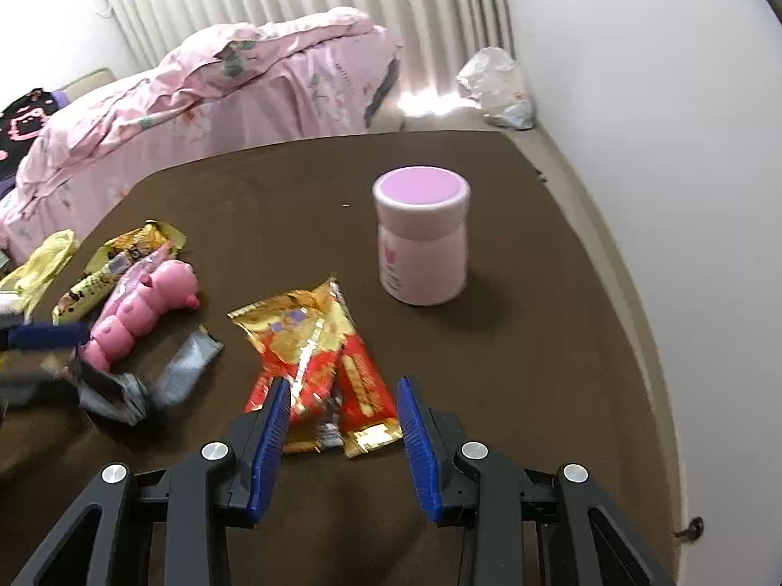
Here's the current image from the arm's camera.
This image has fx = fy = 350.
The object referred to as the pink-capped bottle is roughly 8 cm long.
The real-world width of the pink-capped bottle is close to 5 cm.
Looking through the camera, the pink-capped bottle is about 16 cm away.
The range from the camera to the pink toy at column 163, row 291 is 21 cm.
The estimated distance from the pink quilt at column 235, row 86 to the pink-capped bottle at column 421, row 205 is 48 cm.
